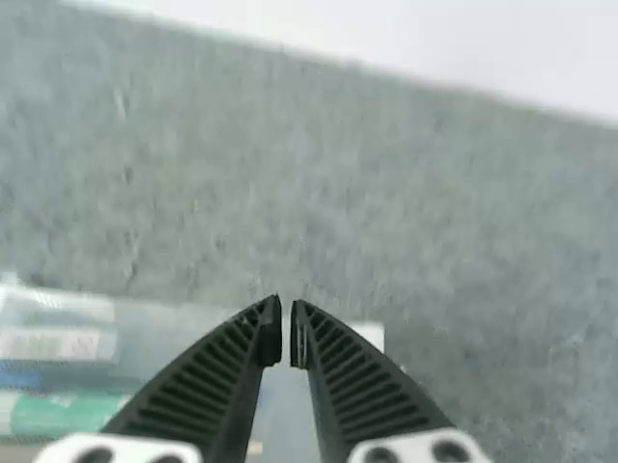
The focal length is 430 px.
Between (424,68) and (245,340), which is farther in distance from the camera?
(424,68)

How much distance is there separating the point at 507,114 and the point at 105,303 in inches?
13.69

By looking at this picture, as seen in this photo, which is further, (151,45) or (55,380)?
(151,45)

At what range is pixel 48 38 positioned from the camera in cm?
37.6

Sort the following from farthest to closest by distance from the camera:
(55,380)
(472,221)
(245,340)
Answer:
(472,221)
(55,380)
(245,340)

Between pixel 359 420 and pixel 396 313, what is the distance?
0.19 m

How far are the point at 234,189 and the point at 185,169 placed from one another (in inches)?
1.53

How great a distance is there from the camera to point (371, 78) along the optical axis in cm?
39.3

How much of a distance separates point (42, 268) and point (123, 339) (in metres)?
0.07

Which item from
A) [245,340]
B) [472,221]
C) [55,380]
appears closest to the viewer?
[245,340]

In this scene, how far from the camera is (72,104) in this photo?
33.7 centimetres

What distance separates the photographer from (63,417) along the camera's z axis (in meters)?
0.23

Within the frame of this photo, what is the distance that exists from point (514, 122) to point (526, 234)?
0.377 feet

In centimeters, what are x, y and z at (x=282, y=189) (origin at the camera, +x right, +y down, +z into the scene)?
(-2.6, -3.1, 31.8)

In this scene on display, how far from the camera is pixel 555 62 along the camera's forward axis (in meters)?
0.37

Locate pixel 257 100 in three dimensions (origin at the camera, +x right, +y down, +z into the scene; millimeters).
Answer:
(-50, -110, 362)

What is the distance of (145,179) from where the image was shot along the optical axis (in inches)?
12.03

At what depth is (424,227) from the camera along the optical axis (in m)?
0.31

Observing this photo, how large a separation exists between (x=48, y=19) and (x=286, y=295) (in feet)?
1.11

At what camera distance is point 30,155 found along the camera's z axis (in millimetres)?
308

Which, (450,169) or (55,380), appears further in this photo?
(450,169)

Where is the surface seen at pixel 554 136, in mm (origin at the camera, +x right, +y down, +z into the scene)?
(203, -82, 374)

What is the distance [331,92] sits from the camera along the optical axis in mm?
379
